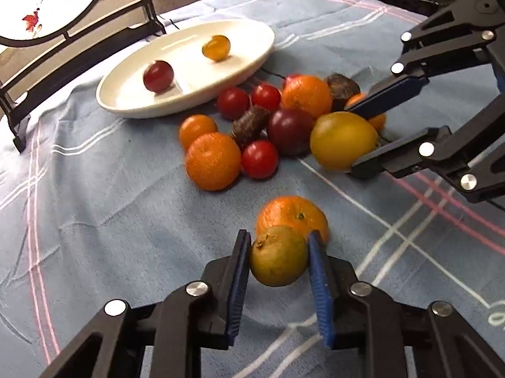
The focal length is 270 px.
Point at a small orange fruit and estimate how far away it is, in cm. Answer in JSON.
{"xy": [212, 161], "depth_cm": 19.0}
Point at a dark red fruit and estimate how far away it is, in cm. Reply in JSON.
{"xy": [290, 128], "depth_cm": 20.3}
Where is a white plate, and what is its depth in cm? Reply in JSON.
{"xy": [127, 88], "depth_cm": 32.9}
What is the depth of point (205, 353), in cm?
12.5
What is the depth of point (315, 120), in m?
0.228
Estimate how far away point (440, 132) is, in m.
0.114
